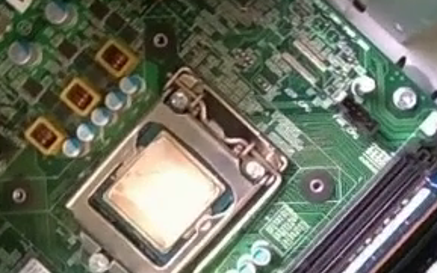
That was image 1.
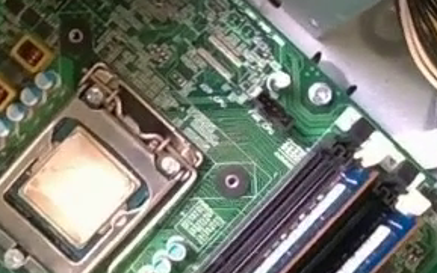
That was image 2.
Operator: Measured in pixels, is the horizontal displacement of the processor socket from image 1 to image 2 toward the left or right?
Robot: left
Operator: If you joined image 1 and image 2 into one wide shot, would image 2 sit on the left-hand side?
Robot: no
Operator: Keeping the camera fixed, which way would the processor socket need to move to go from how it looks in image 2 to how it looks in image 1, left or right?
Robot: right
